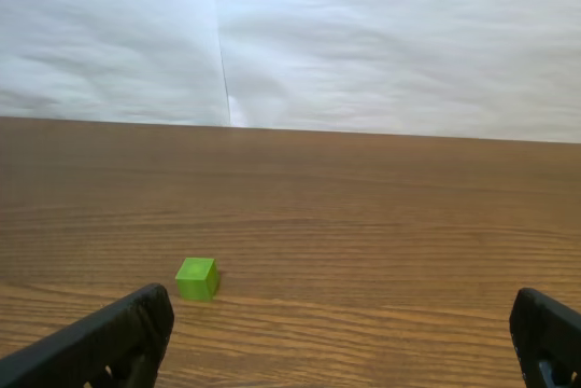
Distance from the fingertips to the small green plastic cube: nine inches.
